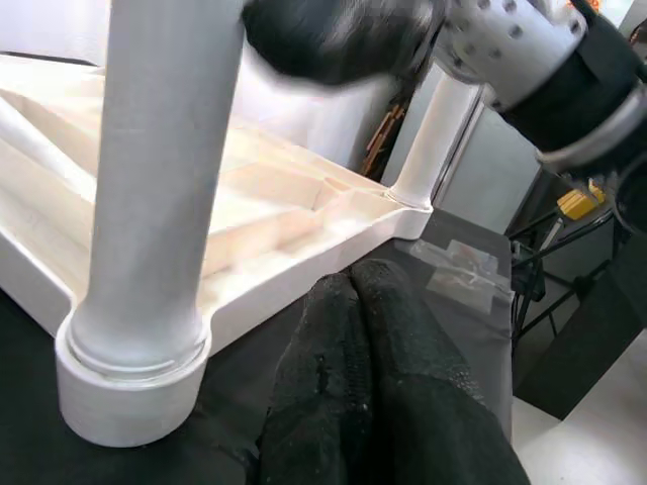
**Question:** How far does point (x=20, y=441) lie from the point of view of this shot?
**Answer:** Approximately 161 mm.

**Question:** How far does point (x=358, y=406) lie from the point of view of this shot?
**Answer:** Approximately 60 mm.

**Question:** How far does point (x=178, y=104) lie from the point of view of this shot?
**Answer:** Approximately 125 mm.

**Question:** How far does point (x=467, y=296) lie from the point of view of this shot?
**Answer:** Approximately 399 mm.

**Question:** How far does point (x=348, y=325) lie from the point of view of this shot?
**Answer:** Approximately 71 mm.

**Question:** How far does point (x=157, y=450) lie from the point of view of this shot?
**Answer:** Approximately 174 mm.

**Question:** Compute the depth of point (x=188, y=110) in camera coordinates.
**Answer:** Approximately 127 mm.

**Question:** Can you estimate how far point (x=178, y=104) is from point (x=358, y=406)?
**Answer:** Approximately 105 mm.

